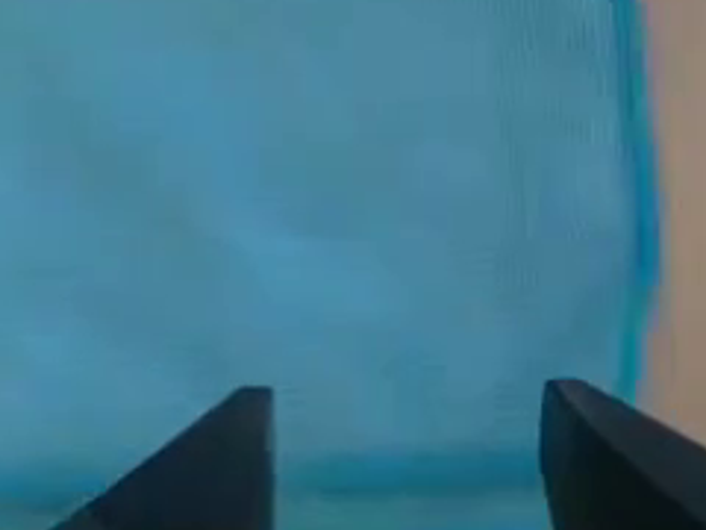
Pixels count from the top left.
[request] Point 651,502 or point 30,428: which one is nearer the camera?
[reply] Point 651,502.
[request] Looking at this photo, what's the depth of point 422,260?
[reply] 0.173 m.
[request] Does point 101,384 sit beyond the 0.076 m mark from the camera? Yes or no?
[reply] Yes.
[request] Please compute the straight-line distance between point 101,384 and point 657,89.
[reply] 0.120 m.
[request] What distance separates point 260,25 from the camera?
[reply] 0.179 m.
[request] how far between point 422,260 and point 260,25
[reply] 0.054 m.
[request] For the log: distance between point 651,502 and point 30,428?
[reply] 0.120 m.
[request] Depth estimate for point 657,89, please.
[reply] 0.189 m.
